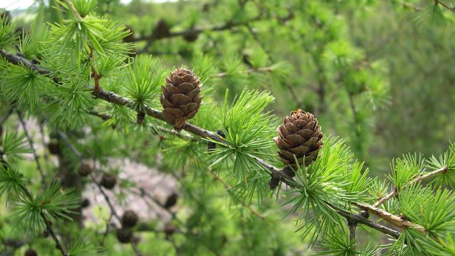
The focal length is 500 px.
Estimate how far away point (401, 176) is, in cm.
25.7
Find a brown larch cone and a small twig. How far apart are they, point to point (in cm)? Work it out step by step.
Brown larch cone: at (298, 140), depth ≈ 25.1 cm
Small twig: at (32, 149), depth ≈ 31.7 cm
Offset in the image plane ≈ 15.8 cm
Depth offset = 31.7 − 25.1 = 6.6 cm
Straight-line distance = √(offset in the image plane² + depth offset²) = √(15.8² + 6.6²) = 17.1 cm
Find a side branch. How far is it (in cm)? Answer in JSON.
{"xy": [412, 182], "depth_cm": 24.9}
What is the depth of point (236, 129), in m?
0.259
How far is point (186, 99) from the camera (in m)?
0.256
